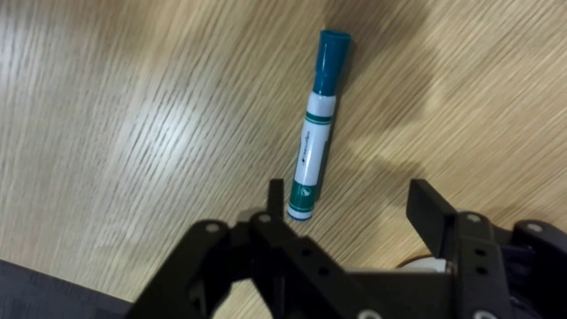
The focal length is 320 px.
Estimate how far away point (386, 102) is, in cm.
20.9
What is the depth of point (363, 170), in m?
0.237
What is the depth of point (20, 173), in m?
0.244
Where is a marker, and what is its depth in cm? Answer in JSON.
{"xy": [333, 40], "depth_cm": 17.7}
